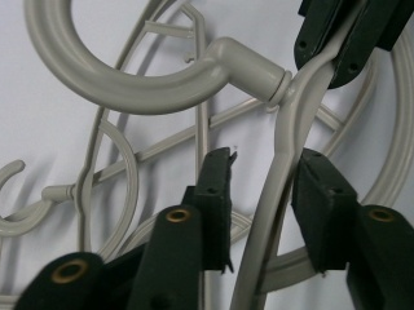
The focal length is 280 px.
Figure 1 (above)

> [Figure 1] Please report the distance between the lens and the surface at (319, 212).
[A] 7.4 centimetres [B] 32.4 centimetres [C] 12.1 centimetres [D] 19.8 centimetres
[A] 7.4 centimetres
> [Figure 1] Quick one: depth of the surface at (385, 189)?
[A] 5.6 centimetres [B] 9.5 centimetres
[B] 9.5 centimetres
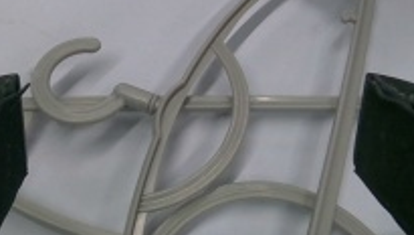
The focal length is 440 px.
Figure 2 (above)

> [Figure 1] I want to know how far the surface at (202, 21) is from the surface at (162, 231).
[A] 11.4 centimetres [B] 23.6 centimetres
[B] 23.6 centimetres
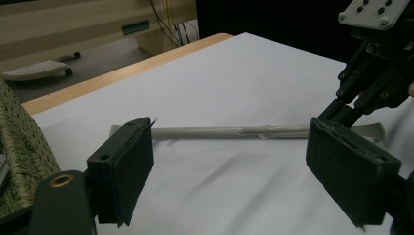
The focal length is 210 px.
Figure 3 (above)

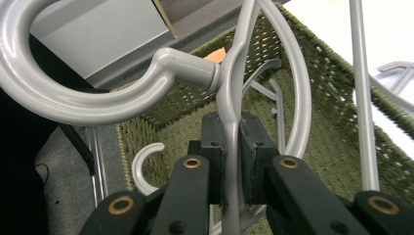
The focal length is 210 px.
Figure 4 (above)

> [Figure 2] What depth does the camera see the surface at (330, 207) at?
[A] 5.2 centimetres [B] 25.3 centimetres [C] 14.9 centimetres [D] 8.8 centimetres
[B] 25.3 centimetres
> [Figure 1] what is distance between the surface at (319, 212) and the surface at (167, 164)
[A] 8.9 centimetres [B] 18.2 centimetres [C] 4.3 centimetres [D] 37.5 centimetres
[B] 18.2 centimetres
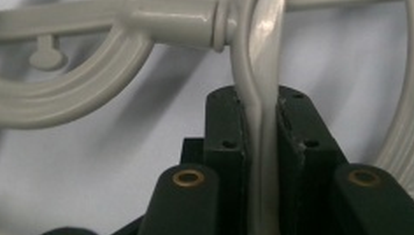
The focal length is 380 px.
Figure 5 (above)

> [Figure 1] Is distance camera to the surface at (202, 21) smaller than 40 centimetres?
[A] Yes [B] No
[A] Yes
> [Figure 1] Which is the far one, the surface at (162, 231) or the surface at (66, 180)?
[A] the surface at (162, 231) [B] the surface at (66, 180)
[B] the surface at (66, 180)
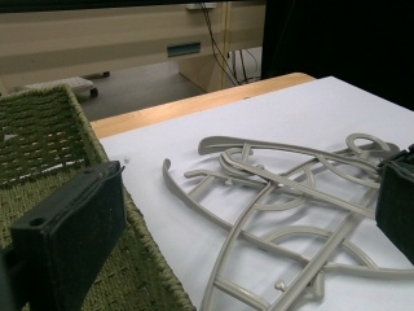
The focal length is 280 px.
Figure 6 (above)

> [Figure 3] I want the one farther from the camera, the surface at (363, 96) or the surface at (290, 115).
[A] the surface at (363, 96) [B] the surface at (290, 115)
[B] the surface at (290, 115)
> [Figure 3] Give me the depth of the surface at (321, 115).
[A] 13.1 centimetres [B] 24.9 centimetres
[B] 24.9 centimetres
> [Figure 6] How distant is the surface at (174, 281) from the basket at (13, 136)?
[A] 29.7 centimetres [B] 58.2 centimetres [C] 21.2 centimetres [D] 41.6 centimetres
[A] 29.7 centimetres
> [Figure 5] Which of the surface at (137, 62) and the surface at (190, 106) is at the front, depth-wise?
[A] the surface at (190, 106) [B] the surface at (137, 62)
[B] the surface at (137, 62)
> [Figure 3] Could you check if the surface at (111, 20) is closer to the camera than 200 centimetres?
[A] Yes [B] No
[A] Yes
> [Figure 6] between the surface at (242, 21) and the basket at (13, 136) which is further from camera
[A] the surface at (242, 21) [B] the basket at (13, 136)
[A] the surface at (242, 21)
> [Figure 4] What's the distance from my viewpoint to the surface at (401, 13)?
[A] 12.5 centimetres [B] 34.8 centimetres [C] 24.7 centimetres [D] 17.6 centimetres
[B] 34.8 centimetres
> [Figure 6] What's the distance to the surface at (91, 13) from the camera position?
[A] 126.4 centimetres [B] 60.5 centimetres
[A] 126.4 centimetres
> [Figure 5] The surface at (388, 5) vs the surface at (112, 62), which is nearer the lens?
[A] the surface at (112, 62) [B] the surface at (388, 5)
[A] the surface at (112, 62)
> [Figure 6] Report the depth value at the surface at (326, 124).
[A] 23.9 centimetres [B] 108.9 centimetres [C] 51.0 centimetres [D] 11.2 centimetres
[C] 51.0 centimetres
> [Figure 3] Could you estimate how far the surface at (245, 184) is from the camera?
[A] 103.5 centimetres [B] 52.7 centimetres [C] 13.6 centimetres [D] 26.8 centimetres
[D] 26.8 centimetres
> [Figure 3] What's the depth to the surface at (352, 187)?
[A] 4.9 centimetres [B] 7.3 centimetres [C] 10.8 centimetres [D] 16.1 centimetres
[B] 7.3 centimetres
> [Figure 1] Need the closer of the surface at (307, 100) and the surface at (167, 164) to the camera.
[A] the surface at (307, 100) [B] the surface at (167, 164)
[A] the surface at (307, 100)
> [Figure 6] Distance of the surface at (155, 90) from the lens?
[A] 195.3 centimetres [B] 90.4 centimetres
[A] 195.3 centimetres
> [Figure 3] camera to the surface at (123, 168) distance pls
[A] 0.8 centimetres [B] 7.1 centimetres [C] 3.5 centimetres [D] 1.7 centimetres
[B] 7.1 centimetres
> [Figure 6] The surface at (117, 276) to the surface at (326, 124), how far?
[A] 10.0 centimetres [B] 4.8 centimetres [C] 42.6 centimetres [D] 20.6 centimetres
[C] 42.6 centimetres
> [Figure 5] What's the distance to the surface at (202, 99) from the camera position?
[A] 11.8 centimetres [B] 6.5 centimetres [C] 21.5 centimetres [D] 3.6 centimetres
[A] 11.8 centimetres
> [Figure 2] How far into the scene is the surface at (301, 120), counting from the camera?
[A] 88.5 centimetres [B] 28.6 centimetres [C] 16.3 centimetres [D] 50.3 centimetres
[B] 28.6 centimetres
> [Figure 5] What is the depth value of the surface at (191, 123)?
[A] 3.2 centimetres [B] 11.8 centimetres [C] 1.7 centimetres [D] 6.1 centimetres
[B] 11.8 centimetres
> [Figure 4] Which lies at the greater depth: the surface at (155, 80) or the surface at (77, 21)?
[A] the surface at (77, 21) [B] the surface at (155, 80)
[A] the surface at (77, 21)
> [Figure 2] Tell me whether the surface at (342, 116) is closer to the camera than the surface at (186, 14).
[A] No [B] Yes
[B] Yes
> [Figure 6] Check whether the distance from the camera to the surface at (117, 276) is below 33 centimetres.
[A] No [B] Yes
[B] Yes
